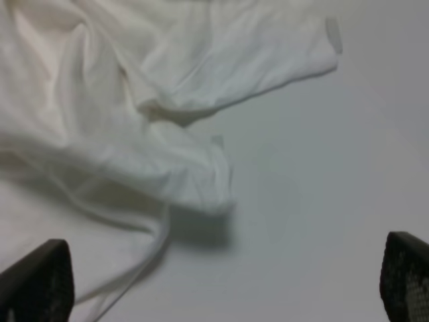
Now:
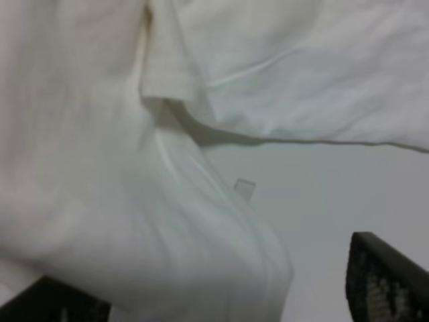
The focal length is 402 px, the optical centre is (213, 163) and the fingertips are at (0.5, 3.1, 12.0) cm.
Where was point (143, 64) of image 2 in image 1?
[131, 96]
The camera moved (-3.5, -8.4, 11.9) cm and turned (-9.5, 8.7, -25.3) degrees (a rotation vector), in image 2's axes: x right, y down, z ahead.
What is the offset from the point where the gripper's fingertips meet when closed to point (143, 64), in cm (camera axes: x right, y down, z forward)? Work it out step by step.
Same point in image 1: (131, 96)
Lens distortion: small
With the camera's turn undone = (131, 96) rotated by (9.5, -8.7, 25.3) degrees = (117, -23)
Shift in y = -23 - 64 = -87 px
Pixels from centre = -23 - 163 = -186 px
Depth = (focal length * move down - pixels from centre * move ahead) / shift = (402 * (-8.4) - (-186) * 11.9) / (-87) = (-3376.8 - (-2213.4)) / (-87) = -1163.4 / (-87) = 13.4 cm
Right of the camera = (x - centre x) * depth / focal length = (143 - 213) * 13.4 / 402 = -2.3 cm
Down from the camera = (y - centre y) * depth / focal length = (64 - 163) * 13.4 / 402 = -3.3 cm
From the fingertips = (right, down, depth) - fingertips = (-2.3, -3.3, 13.4) - (0.5, 3.1, 12.0) = (-2.8, -6.4, 1.4) cm
Between the fingers? no
